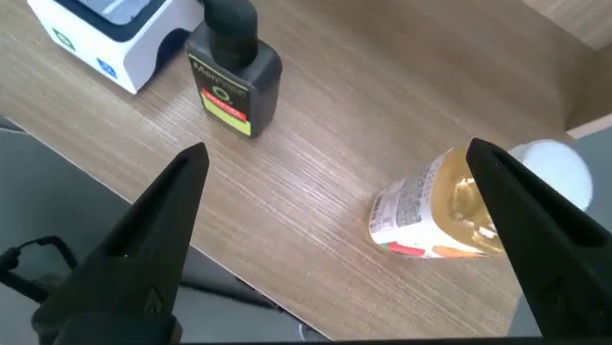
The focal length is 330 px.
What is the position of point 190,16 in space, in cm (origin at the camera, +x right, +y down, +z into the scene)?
(-11.0, -14.9, 31.6)

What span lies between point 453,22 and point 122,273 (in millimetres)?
407

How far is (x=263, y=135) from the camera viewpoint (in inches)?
12.69

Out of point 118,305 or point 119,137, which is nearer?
point 118,305

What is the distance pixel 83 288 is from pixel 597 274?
0.342ft

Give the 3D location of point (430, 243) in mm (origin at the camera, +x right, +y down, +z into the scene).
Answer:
(86, 49, 227)

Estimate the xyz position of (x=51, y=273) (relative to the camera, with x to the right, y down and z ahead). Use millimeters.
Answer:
(-655, 260, 859)

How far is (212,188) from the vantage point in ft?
0.997

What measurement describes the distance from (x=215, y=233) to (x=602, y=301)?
0.269 meters

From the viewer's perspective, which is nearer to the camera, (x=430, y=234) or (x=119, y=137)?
(x=430, y=234)

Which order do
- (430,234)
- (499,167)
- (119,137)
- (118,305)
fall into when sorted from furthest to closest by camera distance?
1. (119,137)
2. (430,234)
3. (499,167)
4. (118,305)

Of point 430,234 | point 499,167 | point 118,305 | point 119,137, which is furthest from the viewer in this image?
point 119,137

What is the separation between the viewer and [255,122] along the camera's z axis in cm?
28.4

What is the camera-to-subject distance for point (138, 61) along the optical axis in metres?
0.286

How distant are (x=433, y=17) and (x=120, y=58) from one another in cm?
31.8

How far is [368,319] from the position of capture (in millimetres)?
287

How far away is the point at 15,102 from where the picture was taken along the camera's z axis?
0.294 metres

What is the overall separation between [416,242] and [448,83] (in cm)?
19.8

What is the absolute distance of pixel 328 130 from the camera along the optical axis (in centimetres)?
32.9

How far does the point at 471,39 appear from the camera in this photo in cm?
36.6

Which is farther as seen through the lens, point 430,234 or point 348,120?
point 348,120

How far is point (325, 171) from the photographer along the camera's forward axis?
32.4cm

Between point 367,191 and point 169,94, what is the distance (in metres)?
0.214
